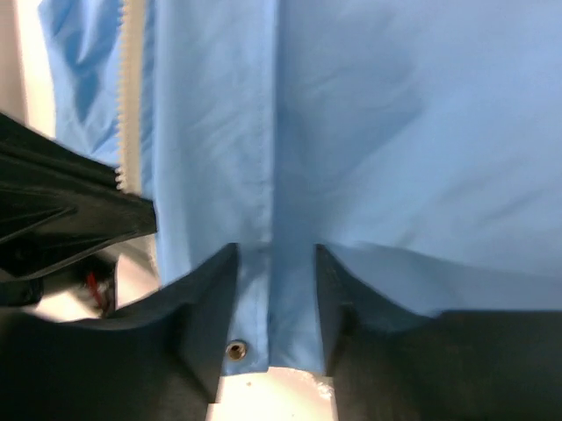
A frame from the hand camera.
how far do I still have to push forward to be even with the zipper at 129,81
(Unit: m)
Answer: around 0.046 metres
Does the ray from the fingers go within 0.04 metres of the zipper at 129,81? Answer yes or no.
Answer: no
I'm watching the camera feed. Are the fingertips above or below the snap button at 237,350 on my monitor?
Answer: above
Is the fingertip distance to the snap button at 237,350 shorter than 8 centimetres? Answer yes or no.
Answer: yes
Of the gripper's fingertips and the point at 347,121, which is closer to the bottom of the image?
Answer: the gripper's fingertips
